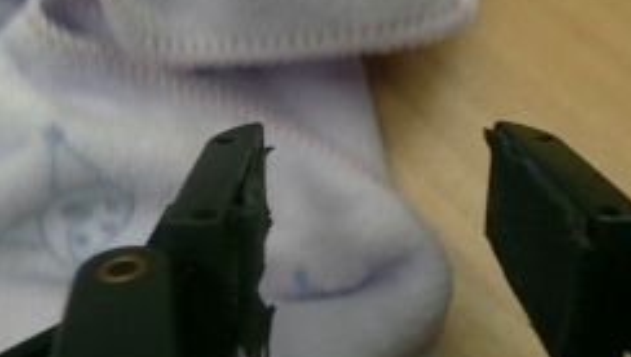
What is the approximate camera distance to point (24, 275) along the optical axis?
136mm

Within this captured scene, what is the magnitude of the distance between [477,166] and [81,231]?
0.104 meters

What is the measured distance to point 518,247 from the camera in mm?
88

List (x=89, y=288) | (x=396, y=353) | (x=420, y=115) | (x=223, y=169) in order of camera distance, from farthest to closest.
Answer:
(x=420, y=115) > (x=396, y=353) > (x=223, y=169) > (x=89, y=288)

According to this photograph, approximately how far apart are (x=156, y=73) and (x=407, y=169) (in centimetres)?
7.4

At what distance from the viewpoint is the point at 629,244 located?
0.225 ft

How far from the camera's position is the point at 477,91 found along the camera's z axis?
160 millimetres

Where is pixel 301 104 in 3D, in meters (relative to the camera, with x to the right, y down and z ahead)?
(-0.004, -0.021, 0.159)

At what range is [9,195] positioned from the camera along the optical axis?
5.41 inches

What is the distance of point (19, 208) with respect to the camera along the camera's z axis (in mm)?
138

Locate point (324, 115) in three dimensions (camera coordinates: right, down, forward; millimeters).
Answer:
(3, -18, 157)

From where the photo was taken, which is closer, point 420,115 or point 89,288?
point 89,288

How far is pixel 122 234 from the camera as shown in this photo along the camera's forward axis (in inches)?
5.42

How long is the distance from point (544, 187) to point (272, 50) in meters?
0.081

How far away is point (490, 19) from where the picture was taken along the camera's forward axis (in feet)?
0.544

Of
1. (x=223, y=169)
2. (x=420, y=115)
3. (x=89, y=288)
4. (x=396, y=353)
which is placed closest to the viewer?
(x=89, y=288)

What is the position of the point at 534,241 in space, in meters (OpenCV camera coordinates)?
(0.032, 0.009, 0.083)

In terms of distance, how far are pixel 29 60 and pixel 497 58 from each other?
0.133 m

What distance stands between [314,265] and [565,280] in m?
0.063

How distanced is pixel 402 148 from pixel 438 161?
1.1 cm

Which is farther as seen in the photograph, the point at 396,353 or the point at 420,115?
the point at 420,115

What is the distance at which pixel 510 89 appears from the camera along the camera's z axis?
0.524ft
